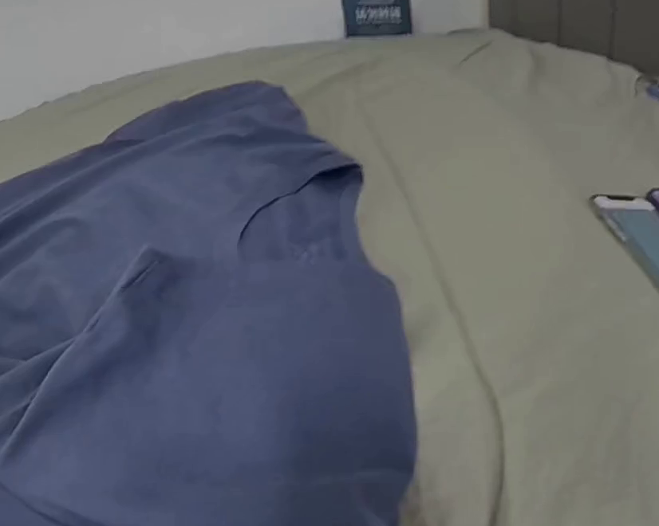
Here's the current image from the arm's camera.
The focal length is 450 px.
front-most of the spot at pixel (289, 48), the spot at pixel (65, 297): the spot at pixel (65, 297)
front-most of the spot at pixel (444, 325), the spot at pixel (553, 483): the spot at pixel (553, 483)
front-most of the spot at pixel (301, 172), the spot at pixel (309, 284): the spot at pixel (309, 284)
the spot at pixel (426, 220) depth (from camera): 0.32 metres
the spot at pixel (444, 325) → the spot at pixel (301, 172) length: 0.19 metres
